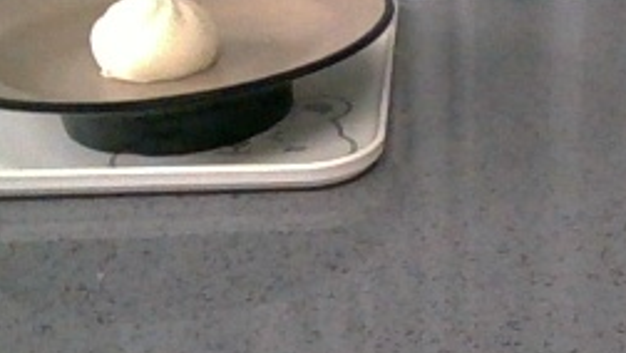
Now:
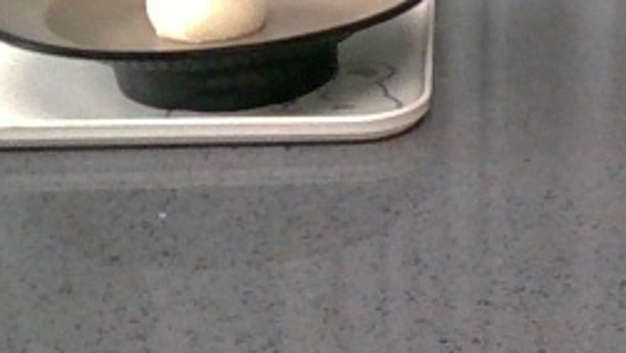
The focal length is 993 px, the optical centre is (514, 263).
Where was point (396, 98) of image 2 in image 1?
[351, 138]
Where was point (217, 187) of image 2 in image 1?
[160, 243]
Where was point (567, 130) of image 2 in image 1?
[527, 173]
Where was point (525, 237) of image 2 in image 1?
[477, 299]
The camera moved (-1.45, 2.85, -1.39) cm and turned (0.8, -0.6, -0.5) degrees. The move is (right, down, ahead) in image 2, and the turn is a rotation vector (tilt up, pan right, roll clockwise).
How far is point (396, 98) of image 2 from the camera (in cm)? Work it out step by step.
Same point in image 1: (351, 138)
Lens distortion: small
Without the rotation = (351, 138) rotated by (-0.8, 0.6, 0.5) degrees = (363, 151)
Disparity in y = 151 - 98 = 53 px
Pixels from centre = 151 - 263 = -112 px
Depth = (focal length * move down - pixels from centre * move ahead) / disparity = (993 * 2.85 - (-112) * (-1.39)) / 53 = (2830.05 - 155.68) / 53 = 2674.37 / 53 = 50.5 cm
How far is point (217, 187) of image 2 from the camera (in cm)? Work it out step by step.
Same point in image 1: (160, 243)
Lens distortion: small
Without the rotation = (160, 243) rotated by (-0.8, 0.6, 0.5) degrees = (172, 254)
Disparity in y = 254 - 187 = 67 px
Pixels from centre = 254 - 263 = -9 px
Depth = (focal length * move down - pixels from centre * move ahead) / disparity = (993 * 2.85 - (-9) * (-1.39)) / 67 = (2830.05 - 12.51) / 67 = 2817.54 / 67 = 42.1 cm
